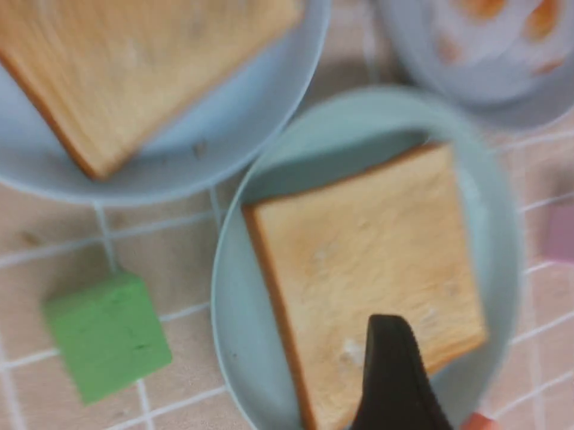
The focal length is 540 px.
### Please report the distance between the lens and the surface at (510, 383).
approximately 33.8 cm

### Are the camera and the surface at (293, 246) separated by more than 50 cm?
no

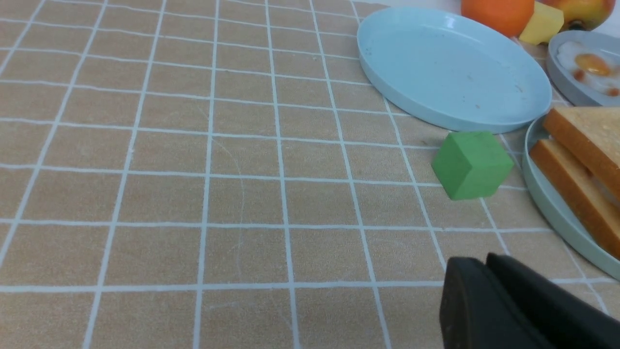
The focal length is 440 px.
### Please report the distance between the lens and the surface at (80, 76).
approximately 31.3 cm

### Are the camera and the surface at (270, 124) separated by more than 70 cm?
no

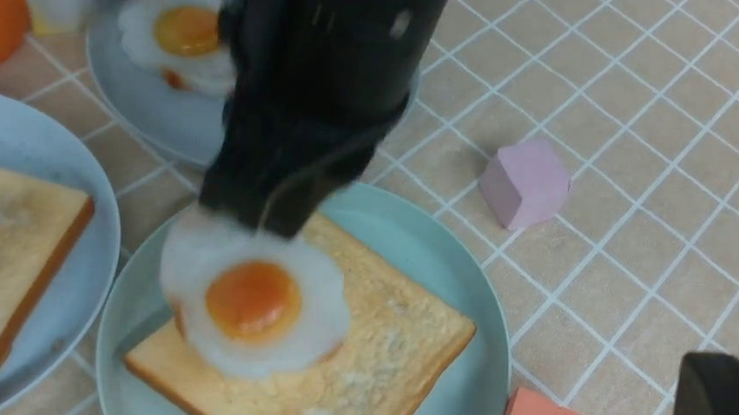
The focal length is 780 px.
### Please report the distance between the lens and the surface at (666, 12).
approximately 60.4 cm

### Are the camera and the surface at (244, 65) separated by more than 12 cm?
yes

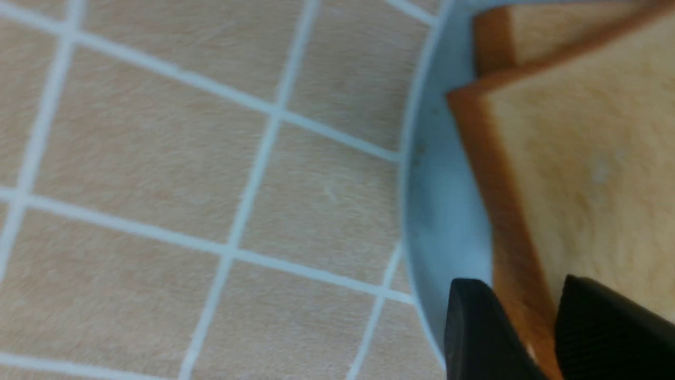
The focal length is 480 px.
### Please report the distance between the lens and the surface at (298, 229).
approximately 13.2 cm

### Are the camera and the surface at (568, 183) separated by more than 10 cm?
yes

